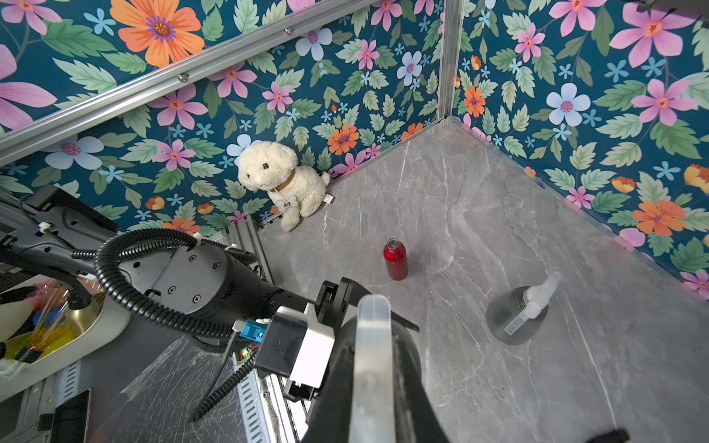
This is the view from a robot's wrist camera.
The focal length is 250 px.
(1) How far forward along the gripper's axis does the whitish trigger nozzle sit relative to the gripper's fingertips, in cm? No need to be exact. Tell me briefly.
Solution: Roughly 20 cm.
(2) How far away along the pointing direction is the small red bottle from the gripper fingertips, in cm? No need to be exact. Tell me briefly.
Solution: About 35 cm, forward only.
(3) Is the small red bottle leftward or rightward of the gripper? Tell me briefly.
Solution: I'm going with right.
